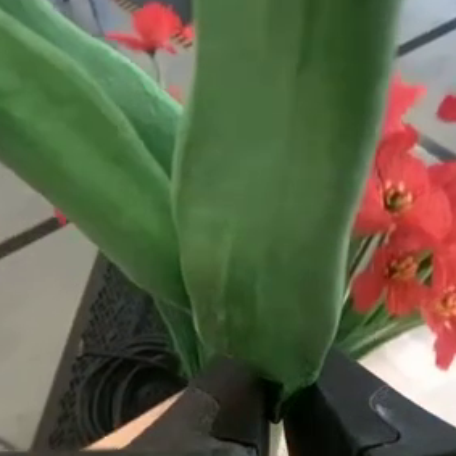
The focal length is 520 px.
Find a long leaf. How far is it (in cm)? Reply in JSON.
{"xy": [294, 15], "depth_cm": 6.7}
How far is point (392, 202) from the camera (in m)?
0.17
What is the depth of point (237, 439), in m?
0.06
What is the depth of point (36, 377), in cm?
146.8
